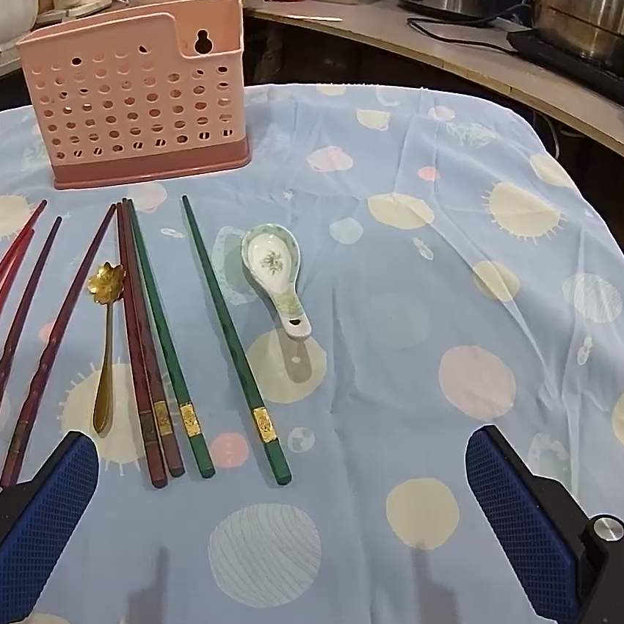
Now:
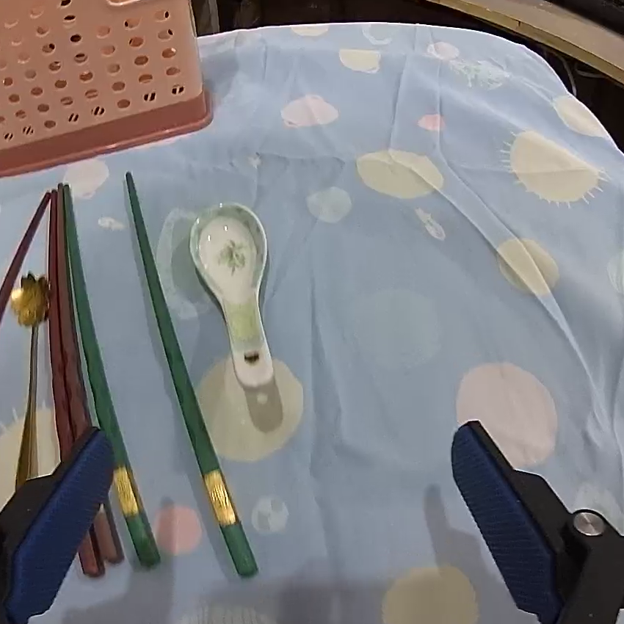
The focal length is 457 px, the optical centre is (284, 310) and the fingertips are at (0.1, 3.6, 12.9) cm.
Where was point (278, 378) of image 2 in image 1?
[308, 347]
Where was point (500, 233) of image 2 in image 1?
[476, 256]
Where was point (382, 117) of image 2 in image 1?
[389, 167]
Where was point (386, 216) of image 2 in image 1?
[390, 242]
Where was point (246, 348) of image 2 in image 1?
[290, 316]
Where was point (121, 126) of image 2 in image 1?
[177, 157]
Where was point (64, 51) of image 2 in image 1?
[138, 90]
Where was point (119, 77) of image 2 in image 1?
[181, 117]
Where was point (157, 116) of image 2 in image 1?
[208, 152]
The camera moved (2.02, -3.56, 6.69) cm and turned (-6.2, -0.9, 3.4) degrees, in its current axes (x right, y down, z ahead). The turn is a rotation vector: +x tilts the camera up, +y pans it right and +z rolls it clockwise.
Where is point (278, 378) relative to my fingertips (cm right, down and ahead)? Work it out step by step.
In image 1: (308, 347)
Lens distortion: small
Corrected for the turn = (308, 347) rotated by (6.2, 0.9, -3.4) degrees = (316, 296)
Parallax in y = 296 - 378 = -82 px
Pixels from centre = 296 - 310 = -14 px
Depth = (focal length * move down - pixels from centre * move ahead) / parallax = (457 * (-3.56) - (-14) * 6.69) / (-82) = (-1626.92 - (-93.66)) / (-82) = -1533.26 / (-82) = 18.7 cm
Right of the camera = (x - centre x) * depth / focal length = (278 - 284) * 18.7 / 457 = -0.2 cm
Down from the camera = (y - centre y) * depth / focal length = (378 - 310) * 18.7 / 457 = 2.8 cm
From the fingertips = (right, down, depth) - fingertips = (-0.2, 2.8, 18.7) - (0.1, 3.6, 12.9) = (-0.3, -0.8, 5.8) cm
Would the fingertips close on that exact spot? no
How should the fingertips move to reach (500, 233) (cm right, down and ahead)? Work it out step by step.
In image 1: (476, 256)
Lens distortion: large, but it has little effect on this depth
Corrected for the turn = (476, 256) rotated by (6.2, 0.9, -3.4) degrees = (483, 193)
Parallax in y = 193 - 233 = -40 px
Pixels from centre = 193 - 310 = -117 px
Depth = (focal length * move down - pixels from centre * move ahead) / parallax = (457 * (-3.56) - (-117) * 6.69) / (-40) = (-1626.92 - (-782.73)) / (-40) = -844.19 / (-40) = 21.1 cm
Right of the camera ≈ 10.9 cm
Down from the camera ≈ -3.9 cm
From the fingertips = (right, down, depth) - fingertips = (10.9, -3.9, 21.1) - (0.1, 3.6, 12.9) = (10.8, -7.5, 8.2) cm
Would the fingertips close on that exact spot? no
